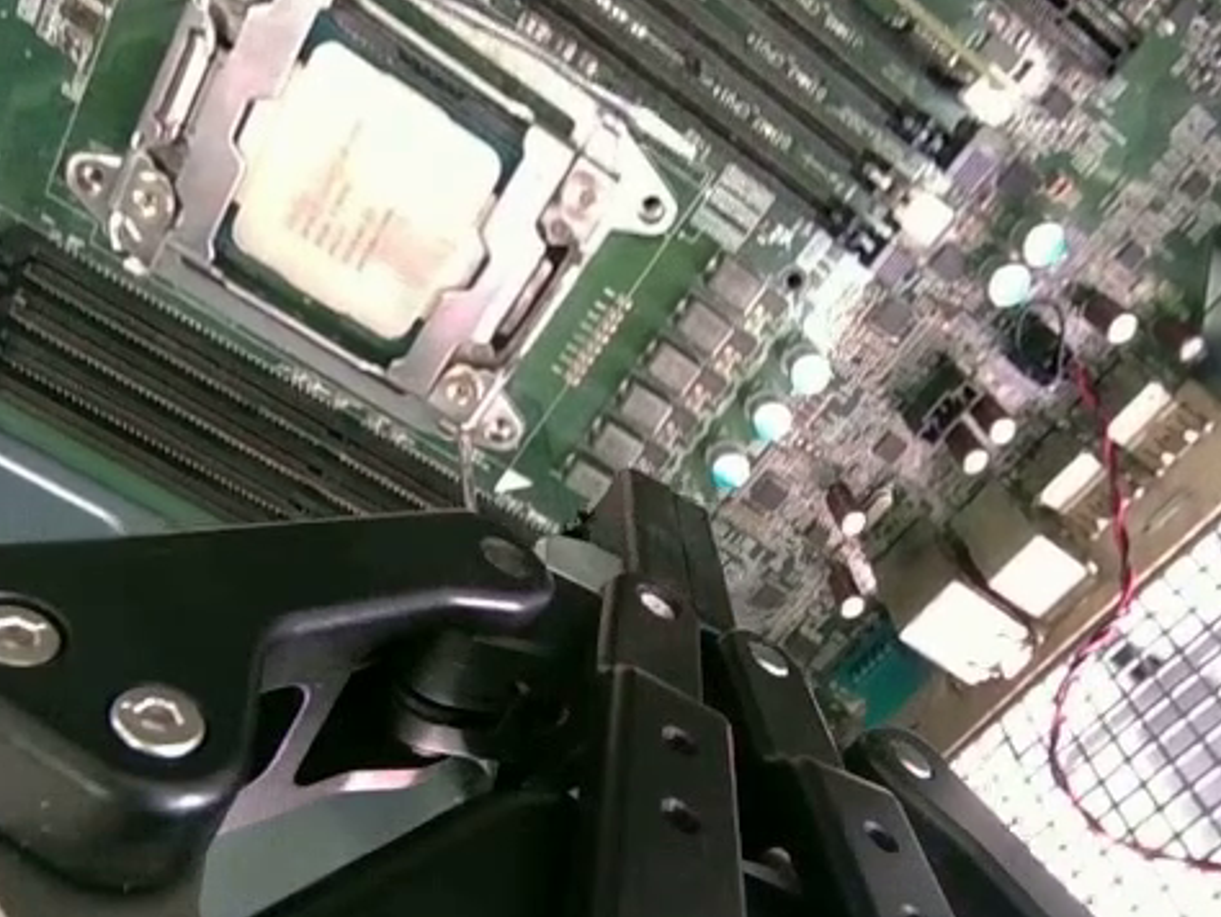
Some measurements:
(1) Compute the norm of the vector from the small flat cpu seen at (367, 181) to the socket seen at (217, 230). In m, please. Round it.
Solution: Best guess: 0.03 m.
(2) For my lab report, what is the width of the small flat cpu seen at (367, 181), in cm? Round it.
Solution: Approximately 5 cm.
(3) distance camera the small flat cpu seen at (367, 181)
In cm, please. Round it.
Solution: I'd say 19 cm.
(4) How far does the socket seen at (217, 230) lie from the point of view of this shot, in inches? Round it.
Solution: 8 in from the camera.
